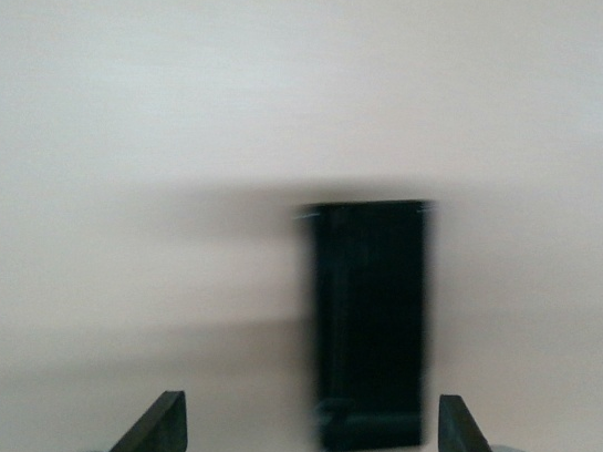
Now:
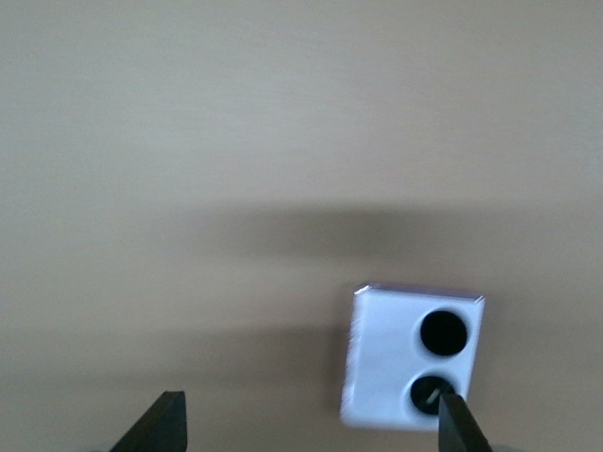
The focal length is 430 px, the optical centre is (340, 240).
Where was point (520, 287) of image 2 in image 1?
[525, 238]
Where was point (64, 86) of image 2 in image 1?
[48, 10]
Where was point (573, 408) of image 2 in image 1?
[569, 357]
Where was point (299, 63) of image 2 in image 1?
out of view
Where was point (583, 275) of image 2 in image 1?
[586, 226]
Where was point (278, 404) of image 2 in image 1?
[281, 356]
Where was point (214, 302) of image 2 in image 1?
[216, 252]
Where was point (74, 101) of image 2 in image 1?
[60, 28]
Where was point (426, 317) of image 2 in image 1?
moved
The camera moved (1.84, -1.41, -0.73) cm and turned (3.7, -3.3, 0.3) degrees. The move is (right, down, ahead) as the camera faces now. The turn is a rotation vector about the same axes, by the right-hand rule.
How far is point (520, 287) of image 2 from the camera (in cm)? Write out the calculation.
Same point in image 1: (525, 238)
Lens distortion: small
With the camera's turn undone = (525, 238) rotated by (-3.7, 3.3, -0.3) degrees = (556, 265)
Shift in x = 556 - 520 = 36 px
Pixels from centre = 556 - 340 = 216 px
Depth = (focal length × move right - pixels from centre × move ahead) / shift = (430 × 1.84 - 216 × (-0.73)) / 36 = (791.2 - (-157.68)) / 36 = 948.88 / 36 = 26.4 cm
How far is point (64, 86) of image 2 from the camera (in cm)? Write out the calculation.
Same point in image 1: (48, 10)
Lens distortion: small
With the camera's turn undone = (48, 10) rotated by (-3.7, 3.3, -0.3) degrees = (90, 53)
Shift in y = 53 - 86 = -33 px
Pixels from centre = 53 - 240 = -187 px
Depth = (focal length × move down - pixels from centre × move ahead) / shift = (430 × (-1.41) - (-187) × (-0.73)) / (-33) = (-606.3 - 136.51) / (-33) = -742.81 / (-33) = 22.5 cm
